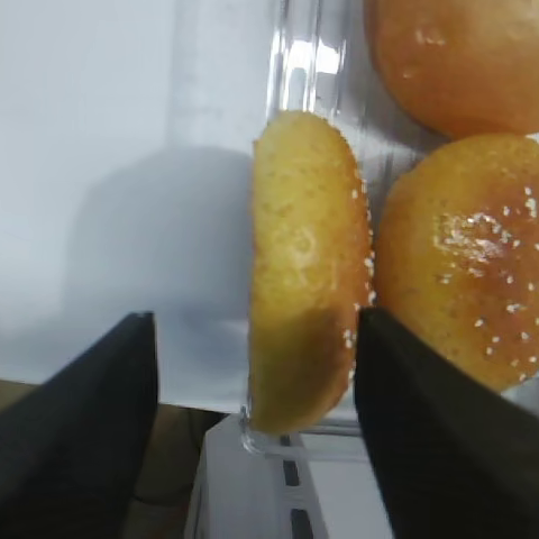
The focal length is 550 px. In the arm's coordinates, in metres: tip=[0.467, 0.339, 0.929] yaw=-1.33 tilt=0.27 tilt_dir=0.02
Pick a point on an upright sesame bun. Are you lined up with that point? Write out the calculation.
Upright sesame bun: pixel (308, 271)
Spot straight below the gripper: (253, 360)
Offset right in the image ≈ 0.013 m
Offset up in the image ≈ 0.020 m
Image right, in the arm's axes = (cos(yaw), sin(yaw)) = (cos(-1.33), sin(-1.33)) = (0.238, -0.971)
Image up, in the arm's axes = (-sin(yaw), cos(yaw)) = (0.971, 0.238)
Move = offset right × image right + offset up × image up = 0.013 × (0.238, -0.971) + 0.020 × (0.971, 0.238) = (0.023, -0.008) m
Target = tip + move = (0.467, 0.339) + (0.023, -0.008) = (0.490, 0.331) m
Length of the move = √(0.023² + (-0.008)²) = 0.024 m
Lined up (within 0.02 m)? 0.024 ≥ 0.02, so no
